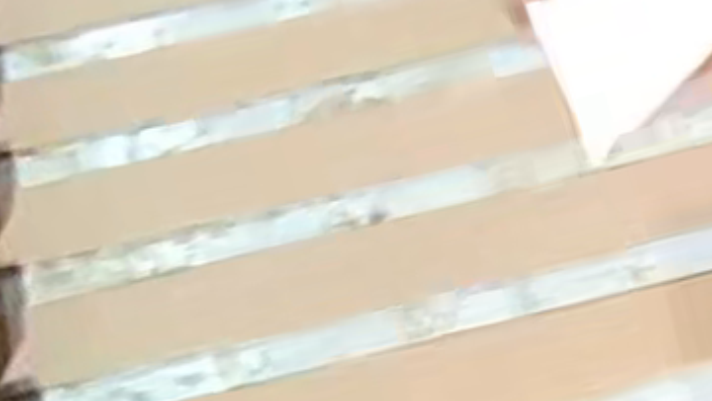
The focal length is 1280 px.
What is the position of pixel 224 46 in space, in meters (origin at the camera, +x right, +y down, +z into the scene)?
(-0.034, -0.040, 0.334)

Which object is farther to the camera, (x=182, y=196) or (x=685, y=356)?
(x=182, y=196)

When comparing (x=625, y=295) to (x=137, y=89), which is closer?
(x=625, y=295)

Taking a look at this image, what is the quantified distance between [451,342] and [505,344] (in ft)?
0.040

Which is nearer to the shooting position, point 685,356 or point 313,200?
point 685,356

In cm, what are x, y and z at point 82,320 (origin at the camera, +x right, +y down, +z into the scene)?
(-6.3, 2.8, 30.4)

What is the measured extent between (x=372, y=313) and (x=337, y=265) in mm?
15

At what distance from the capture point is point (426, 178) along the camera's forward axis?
12.26 inches

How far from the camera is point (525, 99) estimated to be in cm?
31.3

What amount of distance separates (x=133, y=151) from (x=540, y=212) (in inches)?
4.02

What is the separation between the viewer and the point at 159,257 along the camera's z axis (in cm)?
30.8

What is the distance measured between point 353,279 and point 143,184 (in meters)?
0.059

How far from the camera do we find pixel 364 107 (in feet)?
1.054

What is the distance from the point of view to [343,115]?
0.321m

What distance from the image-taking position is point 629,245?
295 millimetres

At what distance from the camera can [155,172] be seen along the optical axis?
0.320 meters

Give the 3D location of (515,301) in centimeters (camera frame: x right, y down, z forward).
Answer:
(3.7, 2.3, 29.2)

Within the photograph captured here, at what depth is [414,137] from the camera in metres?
0.316

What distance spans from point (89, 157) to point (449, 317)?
10.0cm

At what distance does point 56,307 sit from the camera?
306mm

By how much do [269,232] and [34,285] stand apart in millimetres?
56
